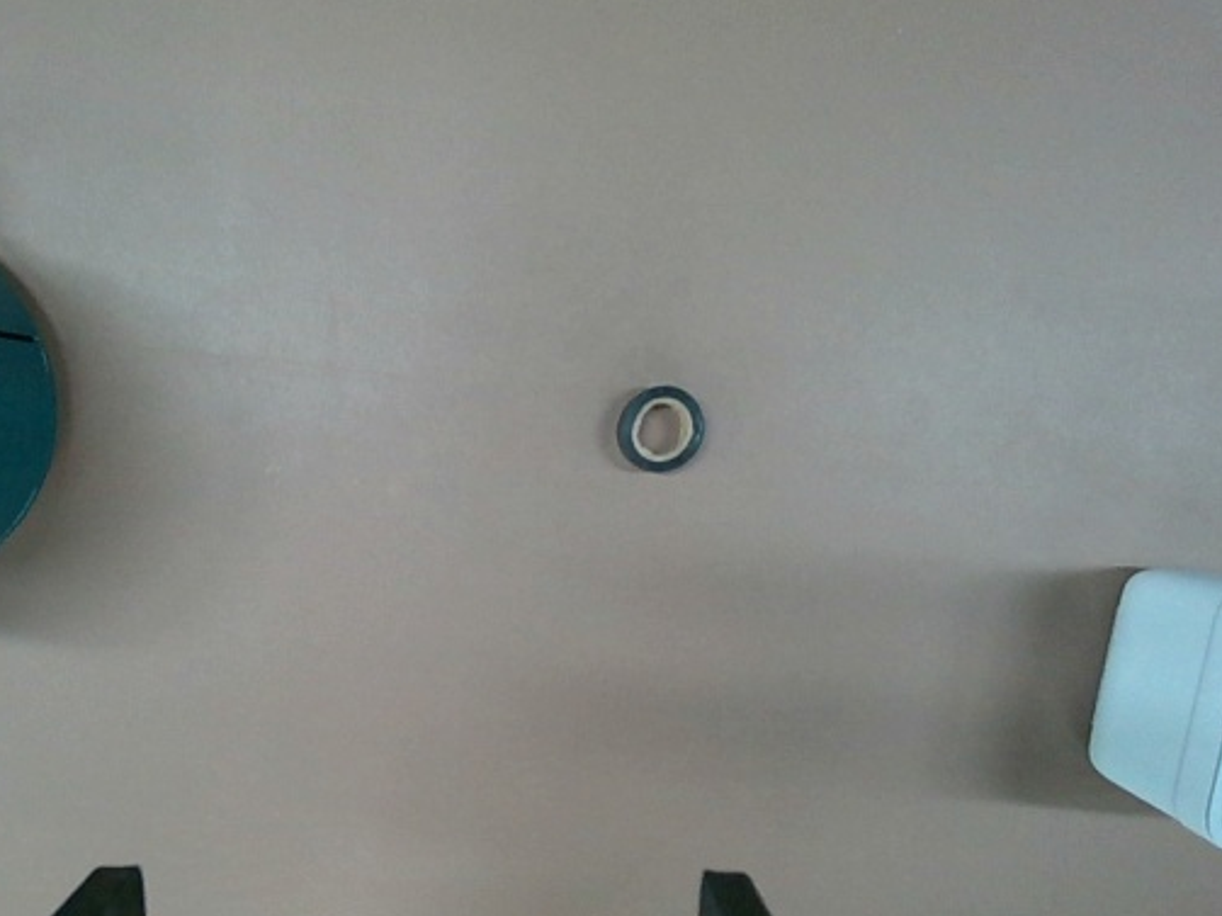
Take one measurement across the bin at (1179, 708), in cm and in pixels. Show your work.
Physical span ≈ 14.4 cm
Edge pixels: (1169, 572), (1169, 815)
Span in pixels = 815 − 572 = 243 px
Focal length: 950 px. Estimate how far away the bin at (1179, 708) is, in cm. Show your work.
Depth = focal length × physical span / span in pixels = 950 × 14.4 / 243 = 56.3 cm
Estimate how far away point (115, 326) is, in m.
0.592
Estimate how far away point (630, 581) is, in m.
0.614
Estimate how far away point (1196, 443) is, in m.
0.597
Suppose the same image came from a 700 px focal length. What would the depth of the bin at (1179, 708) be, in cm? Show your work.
Depth = focal length × physical span / span in pixels = 700 × 14.4 / 243 = 41.5 cm
